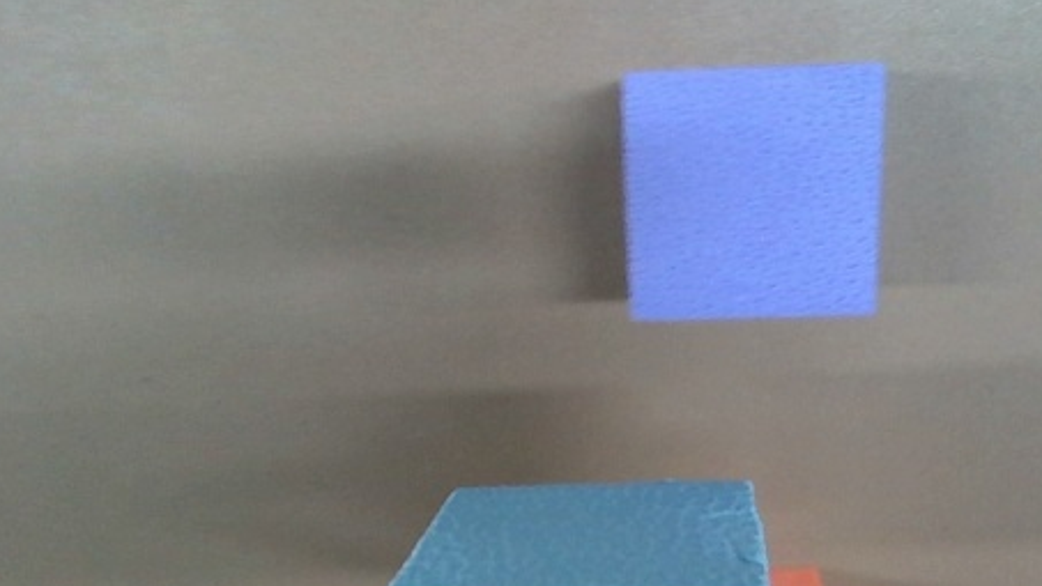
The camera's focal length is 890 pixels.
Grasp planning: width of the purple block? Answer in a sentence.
The physical width of the purple block comes out to 5.9 centimetres.
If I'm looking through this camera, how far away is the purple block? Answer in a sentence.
From the viewpoint of this photo, the purple block is 21.0 centimetres away.
